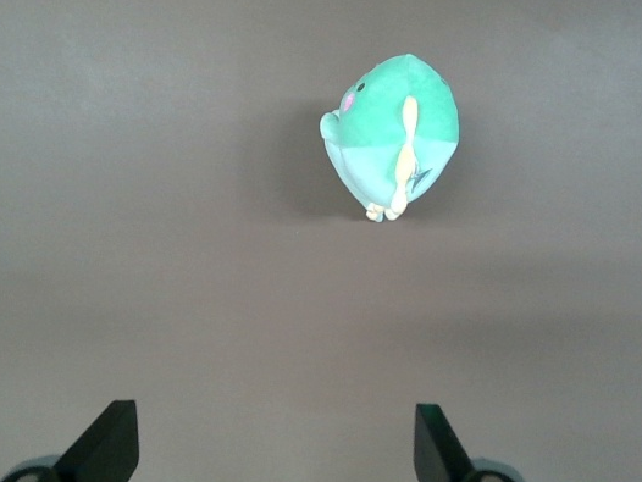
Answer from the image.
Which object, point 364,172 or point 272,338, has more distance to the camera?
point 272,338

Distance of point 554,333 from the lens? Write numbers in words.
fifty-nine centimetres

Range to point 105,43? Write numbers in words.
fifty-three centimetres

